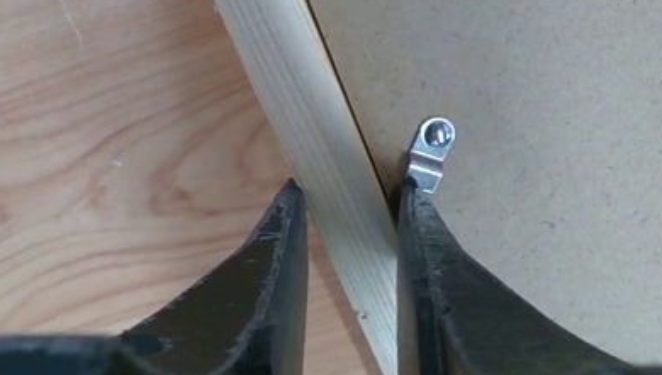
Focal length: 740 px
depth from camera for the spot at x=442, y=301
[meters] 0.093
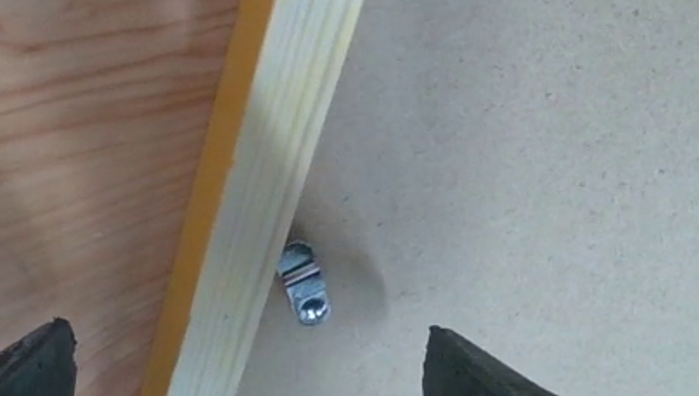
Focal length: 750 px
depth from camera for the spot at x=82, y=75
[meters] 0.129
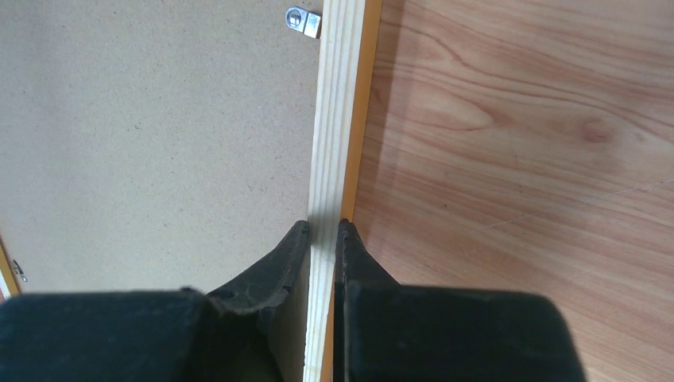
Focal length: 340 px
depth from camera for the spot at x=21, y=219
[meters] 0.286
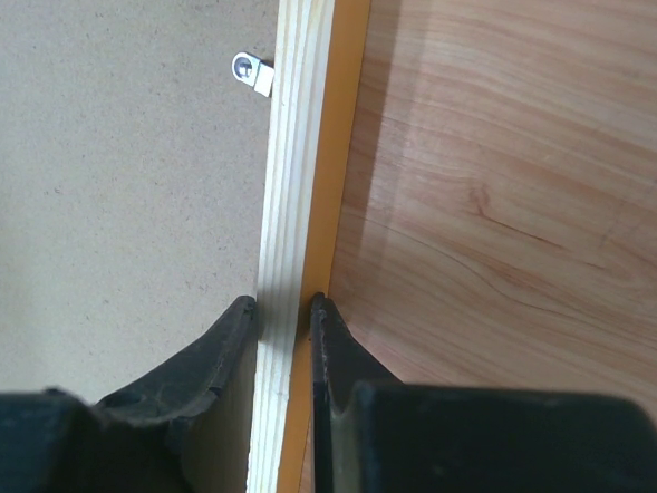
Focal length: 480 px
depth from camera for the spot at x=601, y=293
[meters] 0.114
